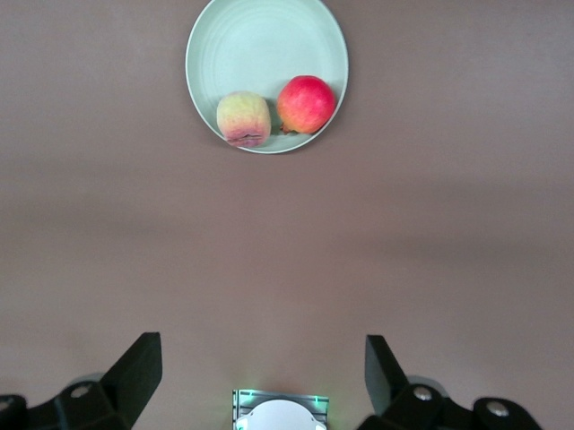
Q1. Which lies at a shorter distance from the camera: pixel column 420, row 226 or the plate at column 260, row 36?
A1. The plate at column 260, row 36

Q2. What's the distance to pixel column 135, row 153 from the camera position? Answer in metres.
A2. About 0.556 m

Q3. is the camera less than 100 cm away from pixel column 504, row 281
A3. Yes

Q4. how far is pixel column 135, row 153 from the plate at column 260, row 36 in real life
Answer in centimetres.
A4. About 26.6 cm

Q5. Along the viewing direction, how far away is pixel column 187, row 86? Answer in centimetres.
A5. About 49.2 cm

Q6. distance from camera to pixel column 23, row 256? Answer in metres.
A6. About 0.630 m

